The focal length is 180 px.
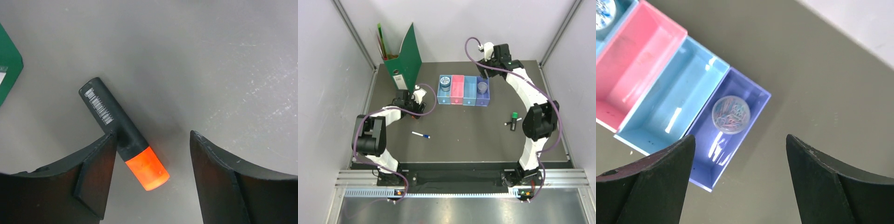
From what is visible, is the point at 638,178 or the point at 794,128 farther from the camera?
the point at 794,128

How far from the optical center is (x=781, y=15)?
1.138 feet

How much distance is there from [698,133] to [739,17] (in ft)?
0.739

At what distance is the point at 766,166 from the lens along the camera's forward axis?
1.142ft

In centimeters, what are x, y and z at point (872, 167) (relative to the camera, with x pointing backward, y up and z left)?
(-38.4, -11.4, -27.2)

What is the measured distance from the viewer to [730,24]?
333 millimetres

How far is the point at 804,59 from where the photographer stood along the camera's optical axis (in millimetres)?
356

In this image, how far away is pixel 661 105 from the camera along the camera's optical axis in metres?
0.314

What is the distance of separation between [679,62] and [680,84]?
0.146 feet

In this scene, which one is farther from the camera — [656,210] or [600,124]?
[600,124]

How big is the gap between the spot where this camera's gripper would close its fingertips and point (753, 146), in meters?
0.200

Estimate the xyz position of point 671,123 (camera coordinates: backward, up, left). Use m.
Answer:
(-0.317, -0.018, 0.129)

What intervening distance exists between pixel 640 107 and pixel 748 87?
6.45 inches

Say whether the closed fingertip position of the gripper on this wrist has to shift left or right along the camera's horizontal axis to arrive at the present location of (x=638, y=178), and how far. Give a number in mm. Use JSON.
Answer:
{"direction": "left", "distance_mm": 37}

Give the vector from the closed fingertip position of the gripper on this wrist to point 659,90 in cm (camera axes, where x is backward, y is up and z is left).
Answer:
(-13.3, 5.6, 13.0)

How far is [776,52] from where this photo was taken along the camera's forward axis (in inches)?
13.67

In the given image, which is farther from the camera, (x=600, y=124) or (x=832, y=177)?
(x=600, y=124)

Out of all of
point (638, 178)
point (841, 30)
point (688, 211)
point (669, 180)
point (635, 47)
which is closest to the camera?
point (638, 178)

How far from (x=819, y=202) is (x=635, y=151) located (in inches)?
12.56

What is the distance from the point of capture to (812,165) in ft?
0.308

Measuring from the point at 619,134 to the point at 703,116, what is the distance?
12.9cm

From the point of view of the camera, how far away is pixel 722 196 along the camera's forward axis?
0.336 m

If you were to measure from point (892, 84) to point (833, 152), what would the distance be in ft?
0.648

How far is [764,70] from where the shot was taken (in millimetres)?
344

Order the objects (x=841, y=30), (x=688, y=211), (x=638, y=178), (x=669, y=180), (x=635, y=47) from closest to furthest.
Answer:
(x=638, y=178) → (x=669, y=180) → (x=635, y=47) → (x=688, y=211) → (x=841, y=30)

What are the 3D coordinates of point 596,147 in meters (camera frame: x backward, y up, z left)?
(-0.303, -0.057, 0.249)

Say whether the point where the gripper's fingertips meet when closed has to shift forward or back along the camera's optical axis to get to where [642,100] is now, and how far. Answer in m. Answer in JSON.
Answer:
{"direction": "forward", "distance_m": 0.097}
